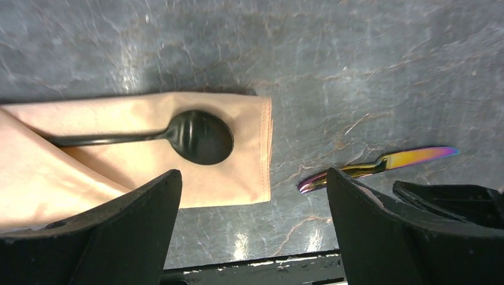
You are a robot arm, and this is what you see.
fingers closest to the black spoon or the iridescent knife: The black spoon.
